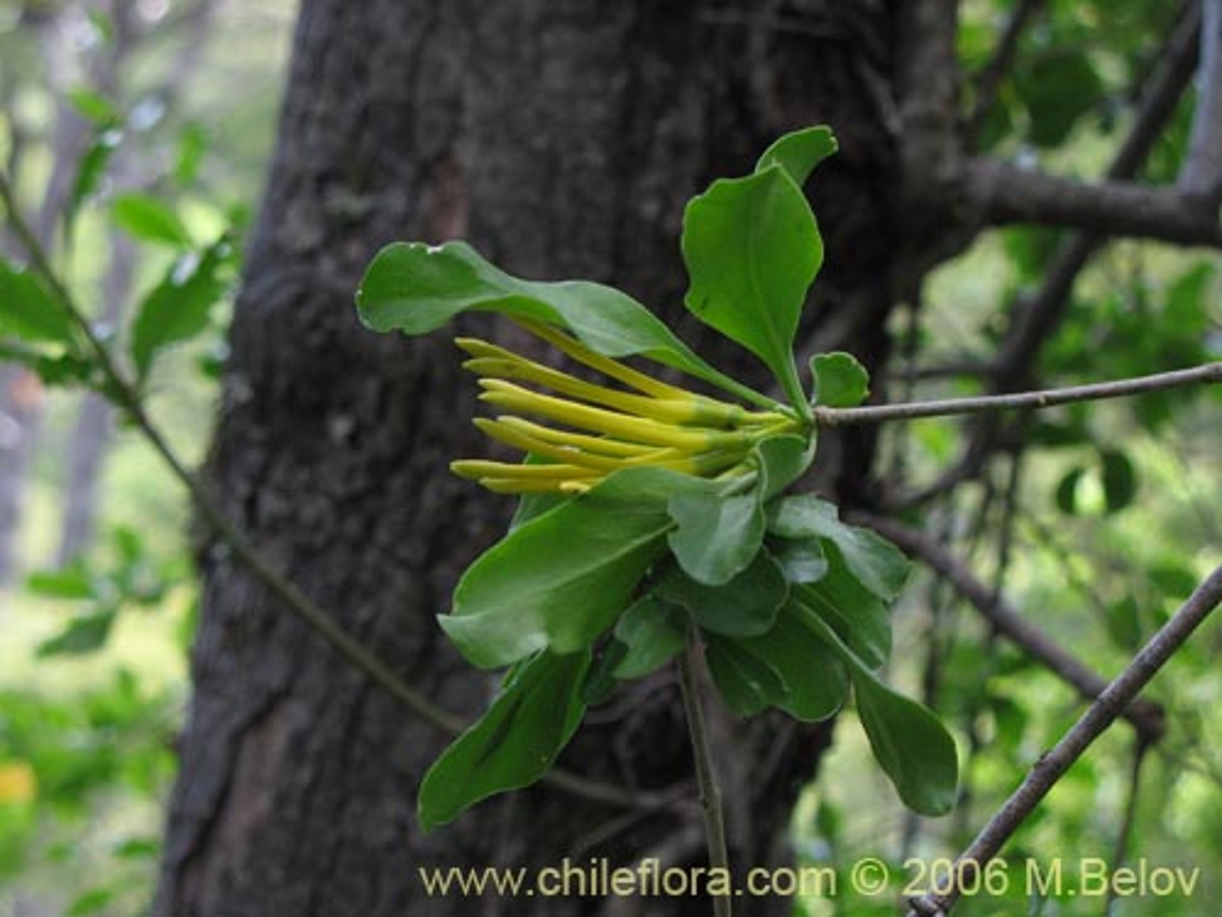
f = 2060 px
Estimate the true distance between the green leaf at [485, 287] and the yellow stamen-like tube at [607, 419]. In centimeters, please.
about 2.8 cm
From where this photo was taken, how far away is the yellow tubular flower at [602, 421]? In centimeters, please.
about 31.8 cm
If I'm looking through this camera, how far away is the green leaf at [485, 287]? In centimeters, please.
about 32.1 cm
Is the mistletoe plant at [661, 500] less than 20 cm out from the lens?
no
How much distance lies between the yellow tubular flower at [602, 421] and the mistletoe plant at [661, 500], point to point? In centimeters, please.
about 1.5 cm
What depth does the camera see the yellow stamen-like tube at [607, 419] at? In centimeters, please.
about 31.8 cm
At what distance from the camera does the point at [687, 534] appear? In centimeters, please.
about 30.4 cm
